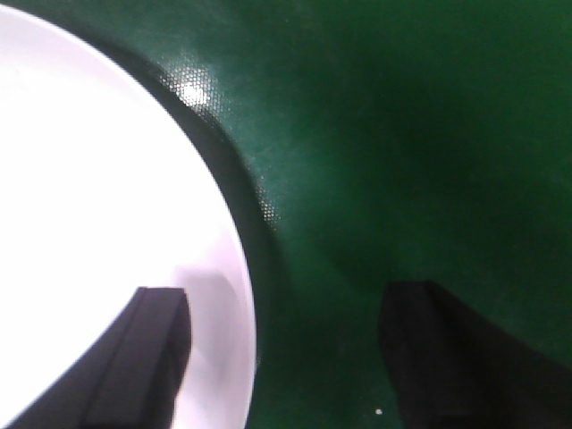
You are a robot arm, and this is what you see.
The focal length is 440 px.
how far apart the spot at [496, 208] and the spot at [362, 354]
Measure in cm. Answer in JSON.
Answer:
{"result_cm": 6.0}
How far are the spot at [539, 301] and the spot at [30, 298] from each other? Measure in cm. Answer in JSON.
Answer:
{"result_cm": 15.9}
Tell me the distance from the camera to the spot at [307, 45]. Measure in cm. Answer in JSON.
Answer:
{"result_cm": 12.7}
depth from camera for the spot at [8, 50]
Measure in cm. Answer in JSON.
Answer:
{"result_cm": 12.5}
Which of these two is further from the camera: the spot at [362, 354], the spot at [405, 362]? Answer in JSON.
Answer:
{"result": "spot at [362, 354]"}
Estimate the camera's range to the spot at [539, 301]. Measure in cm. Answer in JSON.
Answer:
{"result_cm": 13.3}
Along the viewing direction, how far away is the spot at [30, 298]? Measure in cm. Answer in JSON.
Answer:
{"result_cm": 14.4}
